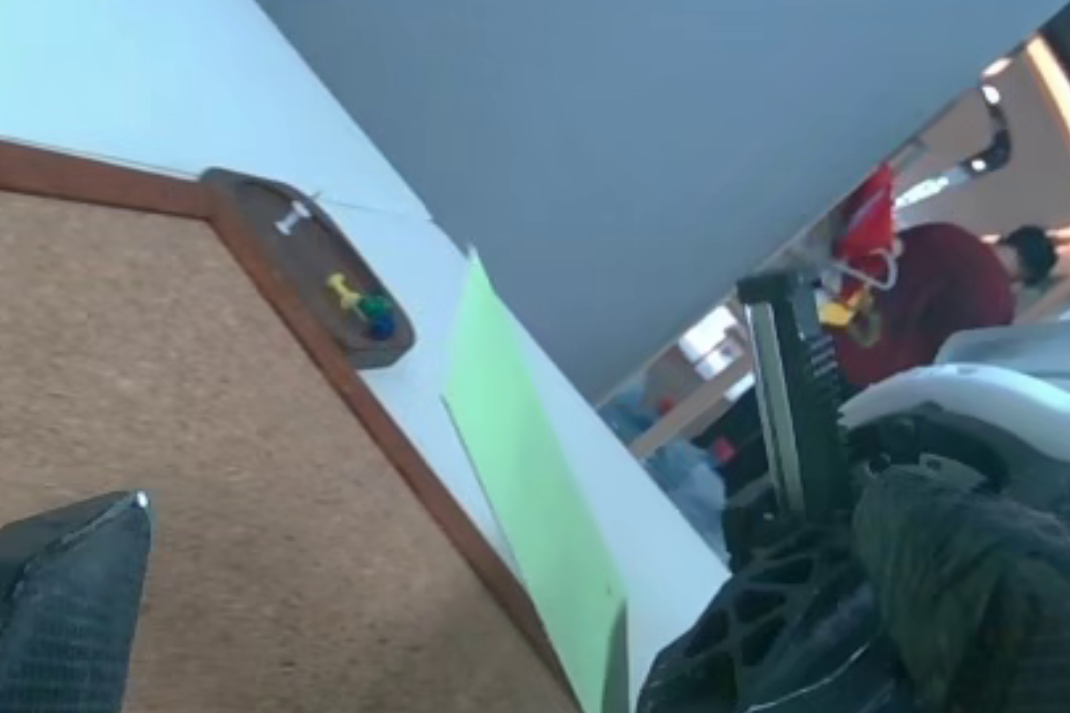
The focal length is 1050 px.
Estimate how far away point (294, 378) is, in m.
0.31
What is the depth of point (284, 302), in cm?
34.2
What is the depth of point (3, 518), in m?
0.18
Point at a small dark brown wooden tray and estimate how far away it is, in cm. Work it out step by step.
Position in the image: (305, 246)
Edge pixels: (247, 176), (395, 358)
Size in pixels = sqrt((395 - 247)^2 + (358 - 176)^2) = 235 px
Real size ≈ 9.6 cm
Distance = focal length * real size / size in pixels = 1050 * 9.6 / 235 = 42.9 cm
